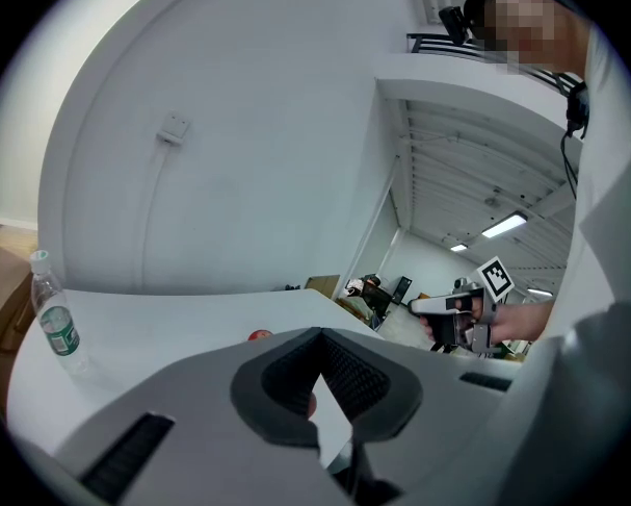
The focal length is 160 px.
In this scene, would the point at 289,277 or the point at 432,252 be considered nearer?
the point at 289,277

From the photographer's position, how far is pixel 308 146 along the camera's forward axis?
0.689 meters

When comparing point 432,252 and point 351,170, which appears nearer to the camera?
point 351,170

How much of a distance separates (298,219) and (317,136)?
1.484ft

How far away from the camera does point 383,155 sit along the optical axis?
1408mm

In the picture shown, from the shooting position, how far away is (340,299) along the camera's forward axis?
63.18 inches

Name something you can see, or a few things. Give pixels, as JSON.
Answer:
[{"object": "apple", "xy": [259, 335]}]

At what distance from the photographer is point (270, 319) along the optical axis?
1.756 ft

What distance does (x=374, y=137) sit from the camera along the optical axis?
44.53 inches

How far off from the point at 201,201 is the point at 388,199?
312.1 cm

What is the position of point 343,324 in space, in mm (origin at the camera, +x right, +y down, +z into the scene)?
(132, 337, 695)

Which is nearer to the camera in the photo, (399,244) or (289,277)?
(289,277)

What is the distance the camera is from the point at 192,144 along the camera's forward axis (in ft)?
1.147

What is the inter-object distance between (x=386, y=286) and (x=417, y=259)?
4.597 feet

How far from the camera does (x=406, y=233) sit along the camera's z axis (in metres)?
4.907

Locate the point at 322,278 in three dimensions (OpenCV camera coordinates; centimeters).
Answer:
(6.6, 23.2, 140.7)

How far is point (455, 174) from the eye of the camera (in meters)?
1.572

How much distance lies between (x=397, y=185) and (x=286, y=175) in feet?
8.456
